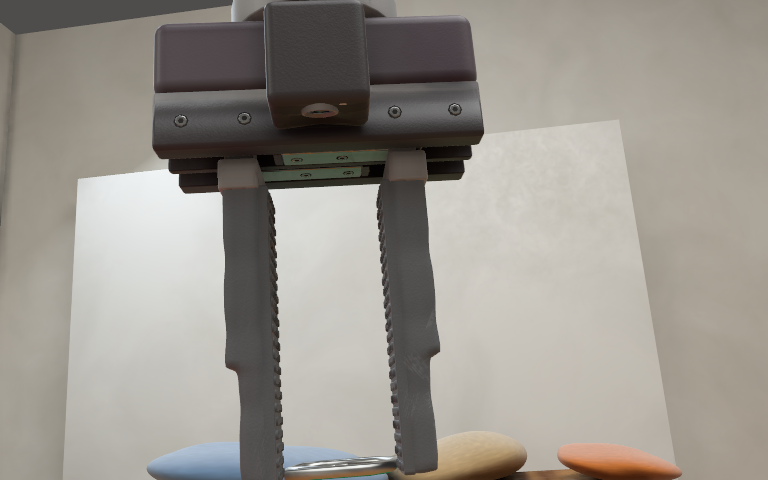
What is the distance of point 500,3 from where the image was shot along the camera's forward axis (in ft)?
8.825

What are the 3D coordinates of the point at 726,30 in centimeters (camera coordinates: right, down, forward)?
(133.0, -81.3, 254.0)

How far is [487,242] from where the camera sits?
2282mm

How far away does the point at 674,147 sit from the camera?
96.81 inches

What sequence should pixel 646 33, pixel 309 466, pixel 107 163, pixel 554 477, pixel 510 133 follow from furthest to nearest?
pixel 107 163
pixel 646 33
pixel 510 133
pixel 554 477
pixel 309 466

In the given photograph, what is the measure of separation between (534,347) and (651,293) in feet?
1.689

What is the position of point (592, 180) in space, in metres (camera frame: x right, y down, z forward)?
(0.729, -0.208, 2.286)

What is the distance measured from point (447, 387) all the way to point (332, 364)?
1.313ft

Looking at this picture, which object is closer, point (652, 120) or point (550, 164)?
point (550, 164)

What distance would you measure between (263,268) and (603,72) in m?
2.600

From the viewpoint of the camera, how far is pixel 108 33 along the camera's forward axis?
2.899m

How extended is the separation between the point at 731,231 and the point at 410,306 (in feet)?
8.141

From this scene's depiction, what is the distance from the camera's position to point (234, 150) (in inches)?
8.63

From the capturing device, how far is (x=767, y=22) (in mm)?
2526

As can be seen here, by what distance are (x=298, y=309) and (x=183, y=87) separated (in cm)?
212.7

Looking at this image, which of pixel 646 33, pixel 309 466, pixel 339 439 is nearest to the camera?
pixel 309 466

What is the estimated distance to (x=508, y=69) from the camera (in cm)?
261.8

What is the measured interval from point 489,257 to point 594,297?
372mm

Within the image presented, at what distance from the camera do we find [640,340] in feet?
7.029

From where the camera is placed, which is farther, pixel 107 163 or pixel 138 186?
pixel 107 163

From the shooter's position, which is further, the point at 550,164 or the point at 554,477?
the point at 550,164

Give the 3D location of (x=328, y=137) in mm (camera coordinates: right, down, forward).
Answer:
(-19, -34, 218)

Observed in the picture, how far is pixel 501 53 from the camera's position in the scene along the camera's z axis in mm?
2637
